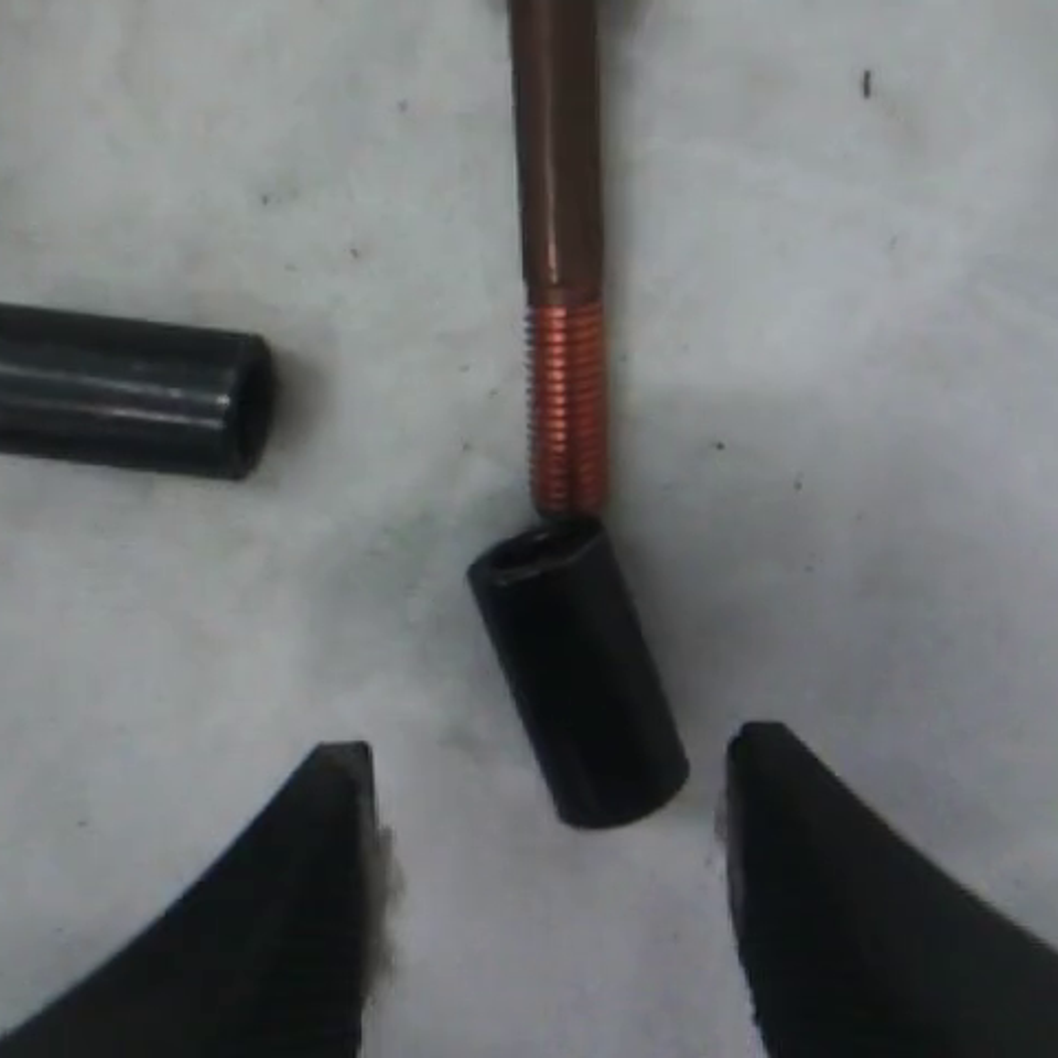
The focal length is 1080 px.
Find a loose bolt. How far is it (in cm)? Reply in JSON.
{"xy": [558, 265], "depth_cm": 12.7}
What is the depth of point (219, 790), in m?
0.153
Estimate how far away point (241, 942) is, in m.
0.077
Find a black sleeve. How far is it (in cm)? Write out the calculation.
Position in the image: (580, 668)
Endpoints: (527, 529), (636, 820)
Size in the image = sqrt((636 - 527)^2 + (820 - 529)^2) = 311 px
Physical size: about 3.9 cm
Distance = focal length * physical size / size in the image = 1080 * 3.9 / 311 = 13.5 cm
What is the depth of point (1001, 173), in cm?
13.2
